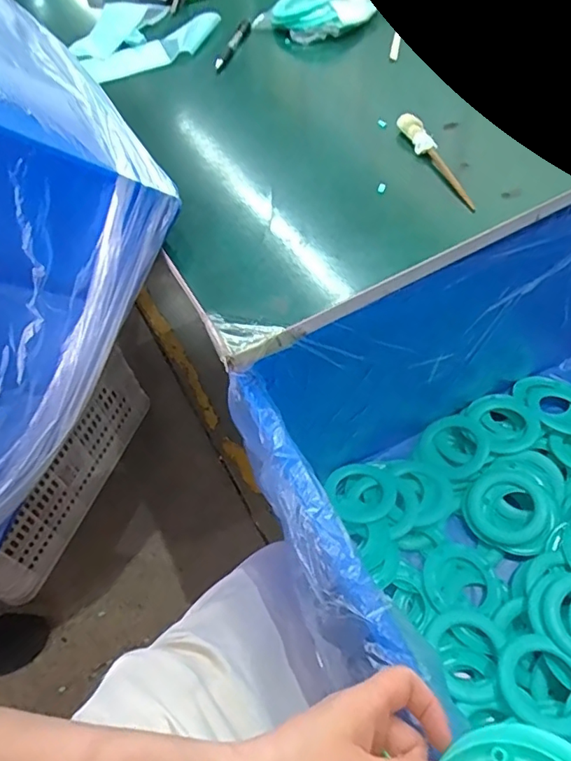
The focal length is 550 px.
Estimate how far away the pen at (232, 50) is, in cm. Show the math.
Edges: (250, 21), (215, 72)
Actual size parallel to the image plane: about 9.1 cm
Apparent size = sqrt((250 - 215)^2 + (72 - 21)^2) = 62 px
Depth = focal length * actual size / apparent size = 550 * 9.1 / 62 = 80.7 cm
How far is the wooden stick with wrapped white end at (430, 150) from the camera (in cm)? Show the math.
Edges: (402, 113), (473, 212)
Actual size parallel to the image plane: about 13.3 cm
Apparent size = sqrt((473 - 402)^2 + (212 - 113)^2) = 122 px
Depth = focal length * actual size / apparent size = 550 * 13.3 / 122 = 60.0 cm
